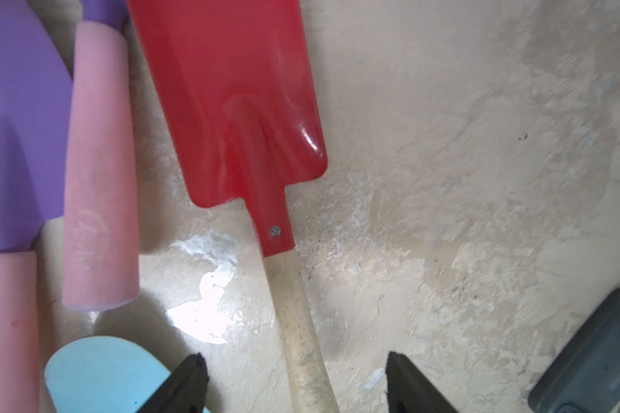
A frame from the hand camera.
Before grasping the red shovel at (227, 85), what lateral and vertical alignment move is needed, in cm?
3.3 left, 8.3 up

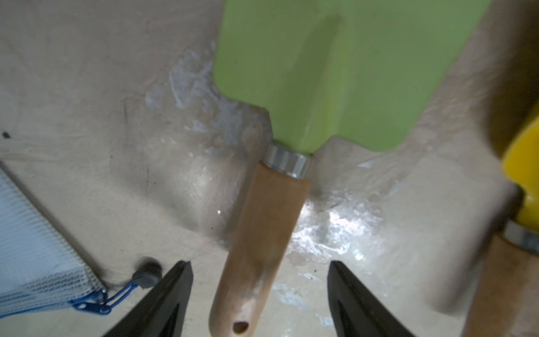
Before grasping the light-green shovel at (321, 87), what lateral and vertical alignment move is needed, in cm?
2.0 right, 8.1 up

